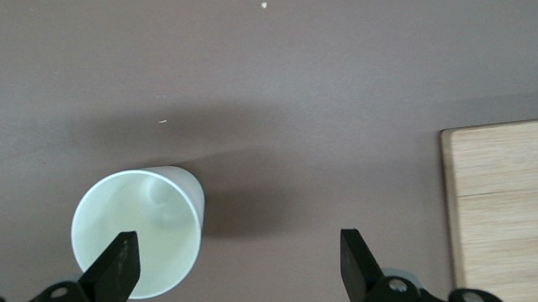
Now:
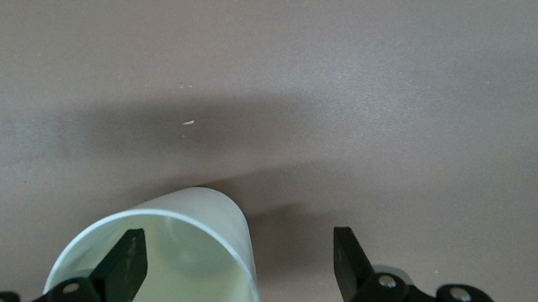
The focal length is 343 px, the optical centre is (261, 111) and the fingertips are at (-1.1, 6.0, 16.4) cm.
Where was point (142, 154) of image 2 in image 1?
[129, 144]
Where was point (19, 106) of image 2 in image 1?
[41, 109]
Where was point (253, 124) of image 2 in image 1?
[209, 122]
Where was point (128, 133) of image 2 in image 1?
[119, 129]
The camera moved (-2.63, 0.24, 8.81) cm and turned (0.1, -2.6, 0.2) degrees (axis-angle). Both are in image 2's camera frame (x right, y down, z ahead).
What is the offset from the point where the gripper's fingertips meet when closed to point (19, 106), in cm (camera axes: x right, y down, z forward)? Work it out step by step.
Match in image 1: (41, 109)
Lens distortion: small
Corrected for the turn = (41, 109) rotated by (-0.1, 2.6, -0.2) degrees = (62, 110)
Disparity in x = 62 - 19 = 43 px
Pixels from centre = 62 - 261 = -199 px
Depth = (focal length * move right - pixels from centre * move ahead) / disparity = (343 * (-2.63) - (-199) * 8.81) / 43 = (-902.09 - (-1753.19)) / 43 = 851.1 / 43 = 19.8 cm
Right of the camera ~ -14.2 cm
Down from the camera ~ -0.3 cm
Offset = (right, down, depth) - fingertips = (-14.2, -0.3, 19.8) - (-1.1, 6.0, 16.4) = (-13.1, -6.3, 3.4) cm
Between the fingers? no
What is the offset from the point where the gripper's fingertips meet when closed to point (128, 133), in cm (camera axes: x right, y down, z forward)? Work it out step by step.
Match in image 1: (119, 129)
Lens distortion: small, but the shift is too small to rely on once the turn is undone
Estimated depth ~ 19.9 cm
Right of the camera = (x - centre x) * depth / focal length = (128 - 261) * 19.9 / 343 = -7.7 cm
Down from the camera = (y - centre y) * depth / focal length = (133 - 111) * 19.9 / 343 = 1.3 cm
Offset = (right, down, depth) - fingertips = (-7.7, 1.3, 19.9) - (-1.1, 6.0, 16.4) = (-6.6, -4.7, 3.5) cm
Between the fingers? no
